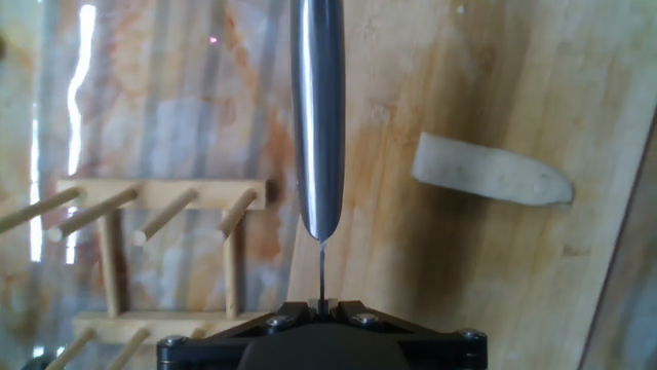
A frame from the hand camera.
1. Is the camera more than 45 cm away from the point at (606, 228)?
nope
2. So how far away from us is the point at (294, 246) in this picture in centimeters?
35.4
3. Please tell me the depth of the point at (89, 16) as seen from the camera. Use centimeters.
33.3
